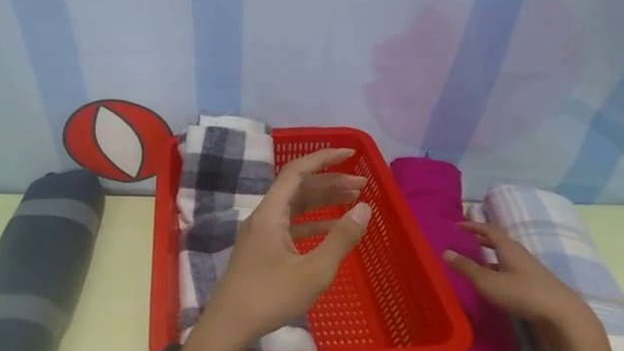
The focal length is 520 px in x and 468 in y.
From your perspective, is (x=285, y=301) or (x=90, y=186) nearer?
(x=285, y=301)

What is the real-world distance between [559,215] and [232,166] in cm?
38.2

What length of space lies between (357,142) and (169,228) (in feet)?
0.865

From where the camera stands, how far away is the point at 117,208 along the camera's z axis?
0.733m

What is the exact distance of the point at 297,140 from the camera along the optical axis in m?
0.633

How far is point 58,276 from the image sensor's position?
514 millimetres

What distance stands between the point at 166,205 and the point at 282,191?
24.1cm

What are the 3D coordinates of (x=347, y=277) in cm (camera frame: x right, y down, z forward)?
(3.9, 12.8, 60.2)

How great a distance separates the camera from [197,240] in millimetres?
516

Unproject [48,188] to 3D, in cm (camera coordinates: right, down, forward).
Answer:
(-33.2, 1.8, 61.2)

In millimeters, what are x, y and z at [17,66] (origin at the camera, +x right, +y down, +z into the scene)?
(-331, -137, 537)

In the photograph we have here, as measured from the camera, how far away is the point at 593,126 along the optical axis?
26.95 inches

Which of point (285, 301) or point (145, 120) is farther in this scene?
point (145, 120)

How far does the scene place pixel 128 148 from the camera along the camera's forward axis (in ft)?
2.104

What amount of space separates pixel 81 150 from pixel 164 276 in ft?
0.893

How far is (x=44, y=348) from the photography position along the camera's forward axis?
1.520 feet

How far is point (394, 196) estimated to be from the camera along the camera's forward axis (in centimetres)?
58.2

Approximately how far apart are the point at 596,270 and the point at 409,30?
13.25 inches

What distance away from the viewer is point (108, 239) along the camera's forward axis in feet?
2.123

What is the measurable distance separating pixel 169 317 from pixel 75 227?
0.235 m
